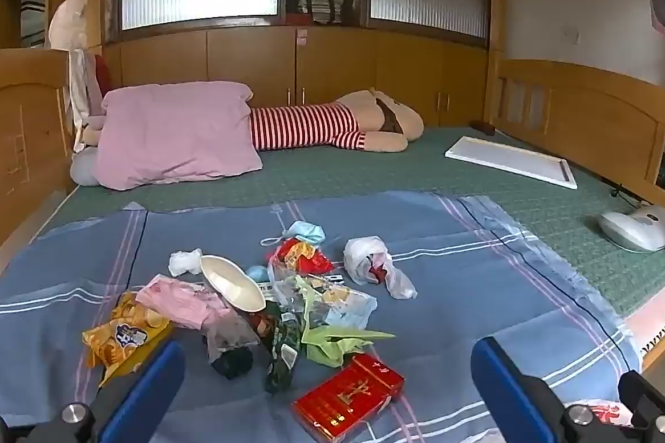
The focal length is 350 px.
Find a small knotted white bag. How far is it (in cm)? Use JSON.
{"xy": [371, 261], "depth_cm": 50.0}
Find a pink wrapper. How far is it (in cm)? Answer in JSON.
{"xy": [186, 304], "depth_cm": 37.7}
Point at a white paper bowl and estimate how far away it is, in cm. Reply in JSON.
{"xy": [233, 284], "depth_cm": 39.8}
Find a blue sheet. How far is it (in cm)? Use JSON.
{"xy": [483, 287], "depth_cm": 51.4}
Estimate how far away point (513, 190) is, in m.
0.916
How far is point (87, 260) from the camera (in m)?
0.540
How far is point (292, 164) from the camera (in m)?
1.046
